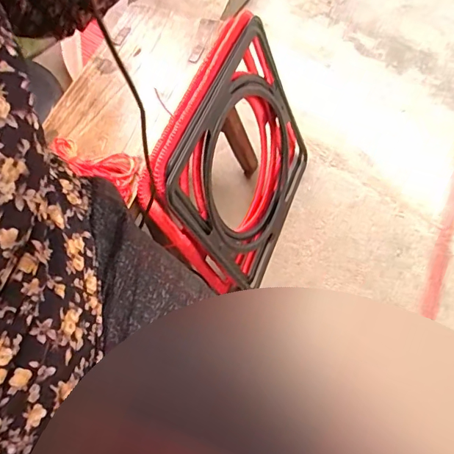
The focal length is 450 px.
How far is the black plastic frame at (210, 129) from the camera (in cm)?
76.3
